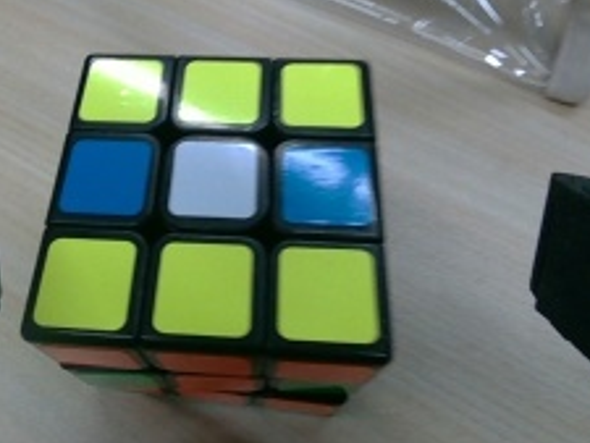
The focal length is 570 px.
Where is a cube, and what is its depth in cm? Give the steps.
Pixel: (208, 300)
Edge pixels: (44, 231), (380, 237)
Size in the image = √((380 - 44)² + (237 - 231)²) = 336 px
Actual size ≈ 5.1 cm
Distance = focal length · actual size / size in the image = 570 · 5.1 / 336 = 8.7 cm
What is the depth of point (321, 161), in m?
0.097
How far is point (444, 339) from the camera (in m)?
0.135
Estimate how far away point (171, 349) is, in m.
0.084
